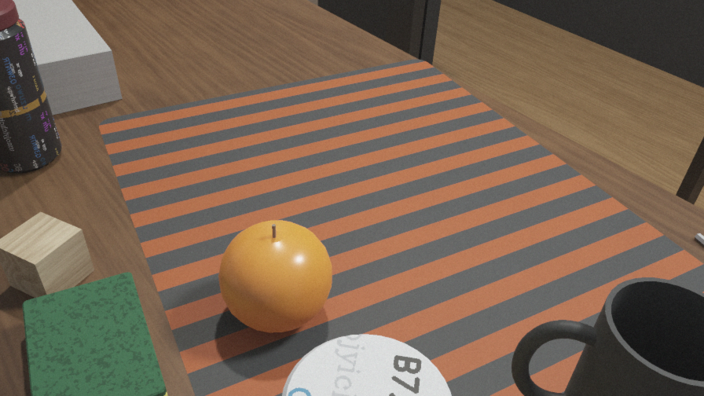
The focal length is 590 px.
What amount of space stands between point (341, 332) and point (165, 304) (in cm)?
13.2

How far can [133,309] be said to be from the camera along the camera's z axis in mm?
398

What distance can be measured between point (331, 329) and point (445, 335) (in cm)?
8.2

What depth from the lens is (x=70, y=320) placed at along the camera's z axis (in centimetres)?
38.8

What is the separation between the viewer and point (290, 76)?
0.736 meters

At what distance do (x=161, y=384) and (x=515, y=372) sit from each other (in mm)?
210

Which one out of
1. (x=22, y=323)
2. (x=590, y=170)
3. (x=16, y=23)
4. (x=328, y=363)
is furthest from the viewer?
(x=590, y=170)

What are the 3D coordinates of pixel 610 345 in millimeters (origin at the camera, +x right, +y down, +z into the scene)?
(131, 75, 300)

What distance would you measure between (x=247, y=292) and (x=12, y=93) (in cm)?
29.7

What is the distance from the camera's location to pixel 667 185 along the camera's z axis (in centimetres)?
201.9

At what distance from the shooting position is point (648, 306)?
33.8 centimetres

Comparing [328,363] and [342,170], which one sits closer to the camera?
[328,363]

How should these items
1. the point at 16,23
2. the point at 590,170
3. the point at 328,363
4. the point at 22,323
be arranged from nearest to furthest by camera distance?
the point at 328,363 < the point at 22,323 < the point at 16,23 < the point at 590,170

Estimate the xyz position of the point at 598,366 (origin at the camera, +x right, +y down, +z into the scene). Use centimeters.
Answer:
(13.0, 8.9, 31.2)

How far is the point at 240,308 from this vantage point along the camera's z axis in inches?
15.19

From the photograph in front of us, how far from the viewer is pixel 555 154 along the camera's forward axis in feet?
2.042

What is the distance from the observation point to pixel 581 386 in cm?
33.1

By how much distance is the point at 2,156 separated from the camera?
536 millimetres

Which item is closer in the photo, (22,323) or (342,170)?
(22,323)

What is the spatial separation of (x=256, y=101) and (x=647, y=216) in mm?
426

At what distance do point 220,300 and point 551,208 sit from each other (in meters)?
0.310

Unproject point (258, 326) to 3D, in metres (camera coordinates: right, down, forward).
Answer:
(-0.062, 0.085, 0.393)
